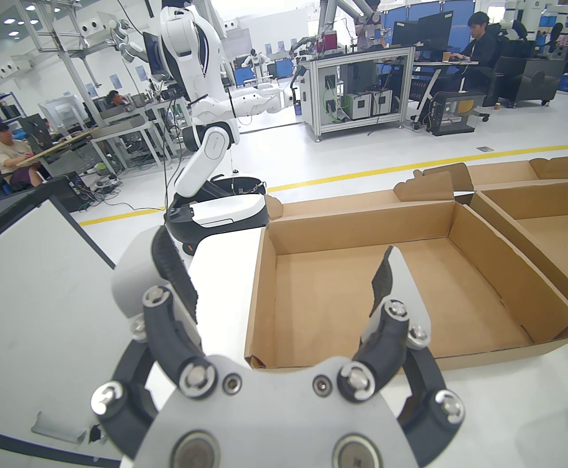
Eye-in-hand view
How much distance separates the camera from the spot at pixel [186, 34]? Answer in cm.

Somewhere near 80.9 centimetres.

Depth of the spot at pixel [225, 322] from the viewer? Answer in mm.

That's 318 millimetres.

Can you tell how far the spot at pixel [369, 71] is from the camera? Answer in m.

The camera is 2.821 metres from the spot at pixel [369, 71].

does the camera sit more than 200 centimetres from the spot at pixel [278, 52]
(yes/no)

Yes

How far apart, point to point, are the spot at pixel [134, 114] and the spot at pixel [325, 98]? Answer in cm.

About 271.7 centimetres, straight-line.

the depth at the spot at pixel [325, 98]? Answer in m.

It's 2.710 metres away.

